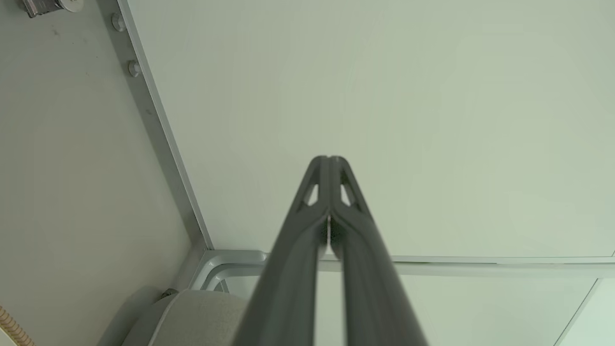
nearer to lens (the spot at pixel (610,39) / the spot at pixel (607,129)): the spot at pixel (610,39)
the spot at pixel (539,54) depth from viewpoint: 513 mm
the spot at pixel (602,161) depth value: 616 mm
